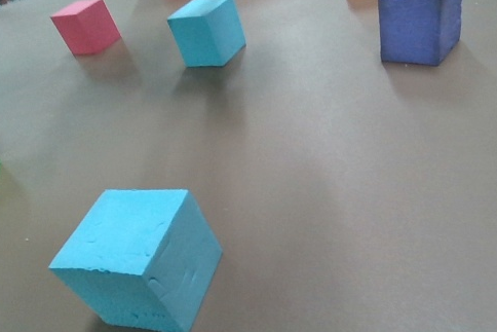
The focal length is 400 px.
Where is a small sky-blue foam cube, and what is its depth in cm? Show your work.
Position in the image: (207, 33)
Endpoints: (178, 45), (239, 19)
Apparent size = sqrt((239 - 178)^2 + (45 - 19)^2) = 66 px
Actual size ≈ 8.2 cm
Depth = focal length * actual size / apparent size = 400 * 8.2 / 66 = 49.7 cm
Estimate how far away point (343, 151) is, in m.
0.315
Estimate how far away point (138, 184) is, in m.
0.345
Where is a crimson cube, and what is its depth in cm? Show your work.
Position in the image: (84, 23)
Endpoints: (74, 2), (98, 52)
Apparent size = sqrt((98 - 74)^2 + (52 - 2)^2) = 55 px
Actual size ≈ 8.9 cm
Depth = focal length * actual size / apparent size = 400 * 8.9 / 55 = 64.7 cm
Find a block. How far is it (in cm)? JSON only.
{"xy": [140, 259], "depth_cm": 19.3}
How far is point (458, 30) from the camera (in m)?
0.387
